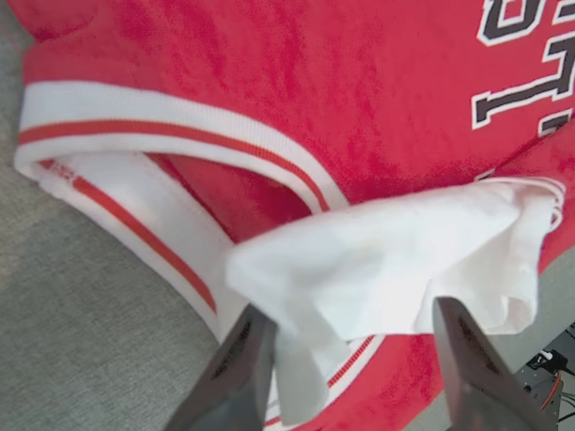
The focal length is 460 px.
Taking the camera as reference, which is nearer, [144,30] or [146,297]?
[144,30]

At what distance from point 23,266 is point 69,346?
2.9 cm

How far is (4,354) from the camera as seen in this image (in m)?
0.144

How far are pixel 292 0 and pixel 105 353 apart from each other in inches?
5.01

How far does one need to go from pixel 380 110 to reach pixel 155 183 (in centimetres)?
8.0

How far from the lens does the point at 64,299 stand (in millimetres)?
150

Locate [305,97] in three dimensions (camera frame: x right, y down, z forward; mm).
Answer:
(7, -38, 158)

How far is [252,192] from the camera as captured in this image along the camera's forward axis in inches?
6.09

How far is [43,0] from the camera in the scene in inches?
5.21

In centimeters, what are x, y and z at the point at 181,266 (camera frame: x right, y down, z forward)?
(-3.2, 1.6, 14.9)

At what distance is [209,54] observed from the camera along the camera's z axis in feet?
0.476

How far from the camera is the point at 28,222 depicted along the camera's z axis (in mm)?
143

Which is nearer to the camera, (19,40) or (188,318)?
(19,40)

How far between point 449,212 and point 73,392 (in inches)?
5.28

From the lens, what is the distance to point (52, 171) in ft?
0.454

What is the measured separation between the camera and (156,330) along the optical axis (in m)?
0.164

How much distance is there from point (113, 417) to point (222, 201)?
8.5cm

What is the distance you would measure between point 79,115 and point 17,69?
0.023 m

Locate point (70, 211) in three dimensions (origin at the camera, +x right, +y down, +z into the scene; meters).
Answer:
(-0.062, 0.000, 0.148)

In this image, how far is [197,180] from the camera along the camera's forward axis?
0.148m

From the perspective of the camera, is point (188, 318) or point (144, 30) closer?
point (144, 30)
